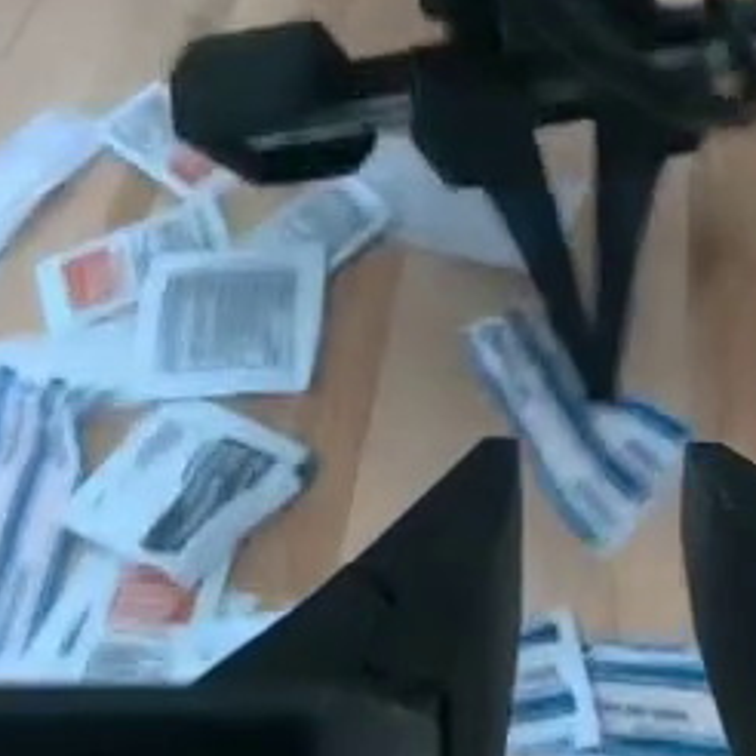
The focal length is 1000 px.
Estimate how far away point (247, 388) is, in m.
0.286
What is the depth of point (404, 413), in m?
0.280
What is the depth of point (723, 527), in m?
0.089
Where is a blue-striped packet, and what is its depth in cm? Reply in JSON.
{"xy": [551, 720], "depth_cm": 23.1}
